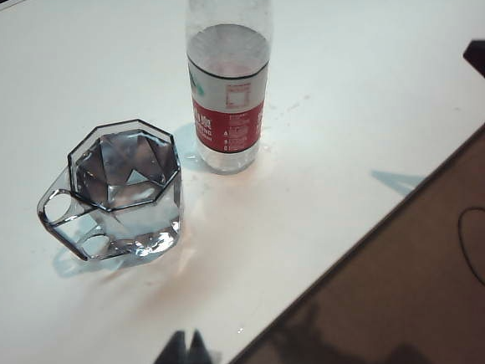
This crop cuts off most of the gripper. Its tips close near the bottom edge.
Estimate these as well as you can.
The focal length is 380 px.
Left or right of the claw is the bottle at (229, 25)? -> Looks like right.
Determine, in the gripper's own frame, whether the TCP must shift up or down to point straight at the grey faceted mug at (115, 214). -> Shift down.
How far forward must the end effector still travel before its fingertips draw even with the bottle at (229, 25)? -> About 22.0 cm along the axis.
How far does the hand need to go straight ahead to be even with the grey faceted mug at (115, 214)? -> Around 15.6 cm forward.
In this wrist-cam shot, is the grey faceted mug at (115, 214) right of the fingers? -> no
